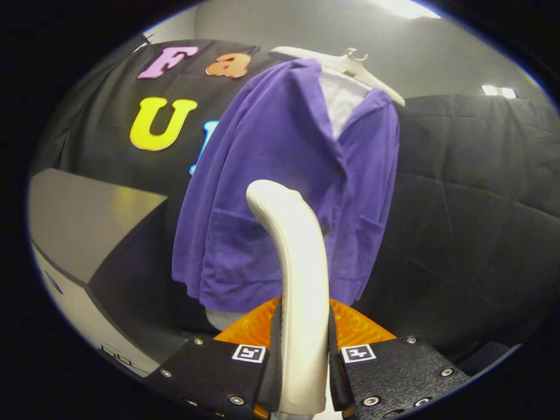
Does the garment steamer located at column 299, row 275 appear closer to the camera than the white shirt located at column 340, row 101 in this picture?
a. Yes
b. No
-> a
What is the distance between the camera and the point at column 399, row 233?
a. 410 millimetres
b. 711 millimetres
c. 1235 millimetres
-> b
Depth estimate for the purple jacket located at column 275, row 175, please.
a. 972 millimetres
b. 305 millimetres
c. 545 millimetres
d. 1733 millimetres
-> b
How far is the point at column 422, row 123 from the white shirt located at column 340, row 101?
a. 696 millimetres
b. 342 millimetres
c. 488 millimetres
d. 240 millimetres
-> a
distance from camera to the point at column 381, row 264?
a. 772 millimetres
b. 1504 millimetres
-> a
